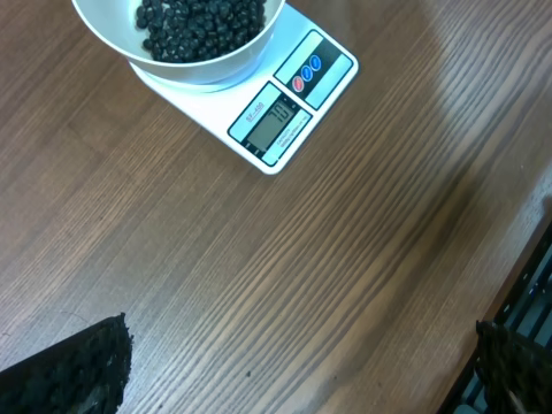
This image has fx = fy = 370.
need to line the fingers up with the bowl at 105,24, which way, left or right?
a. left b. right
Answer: a
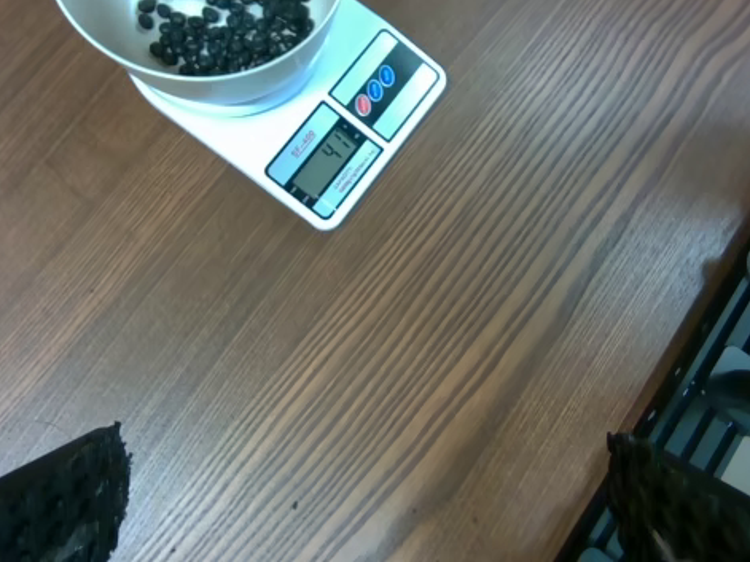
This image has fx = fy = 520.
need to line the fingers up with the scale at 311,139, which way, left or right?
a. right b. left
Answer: b
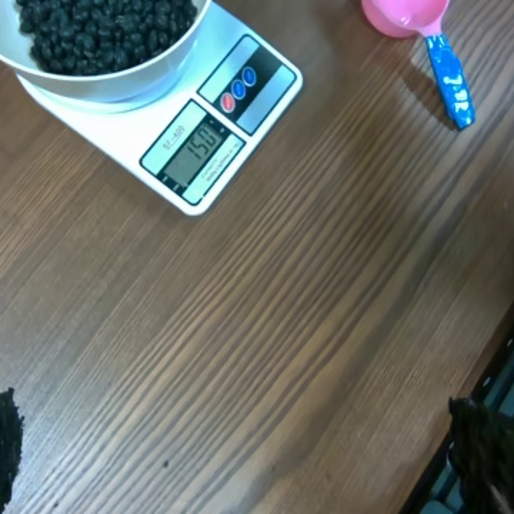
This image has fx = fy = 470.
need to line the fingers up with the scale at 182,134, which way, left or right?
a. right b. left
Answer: b
